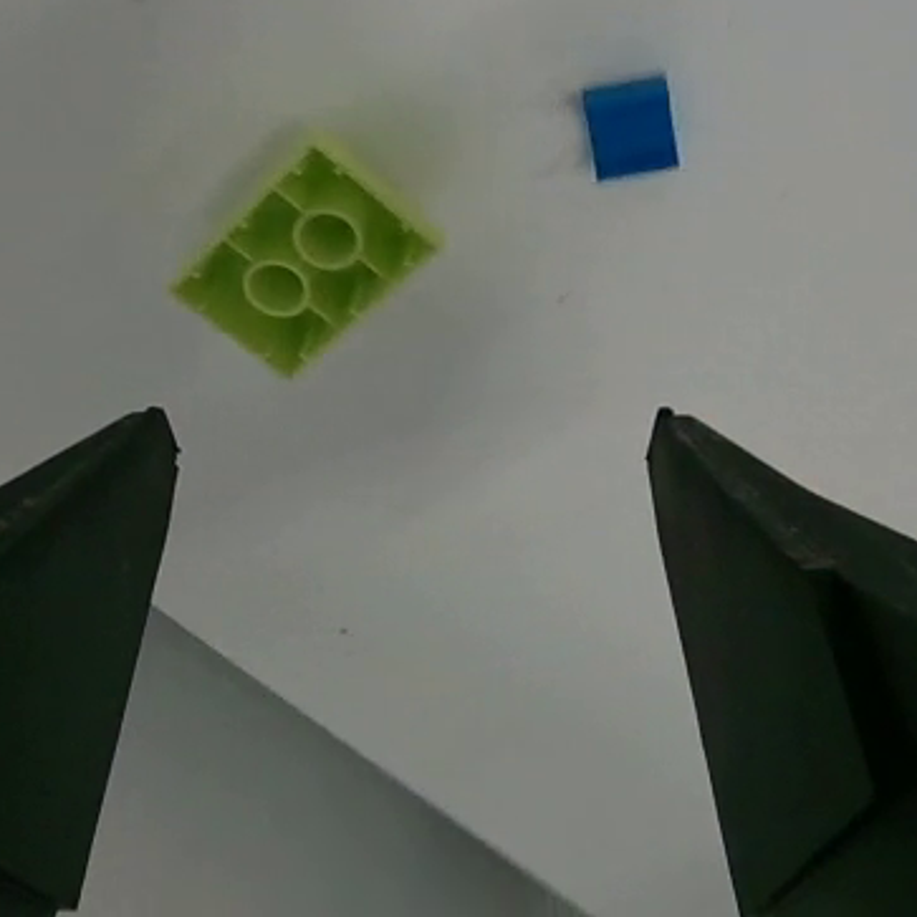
Q1. If you stood facing the lens, would the tiny blue tile seen at x=630, y=125 be on your right compared to the lime brick seen at x=306, y=258?
A1. no

Q2. If someone behind the camera can't find the tiny blue tile seen at x=630, y=125, should I say check to the left or right of the lime brick seen at x=306, y=258?
A2. right

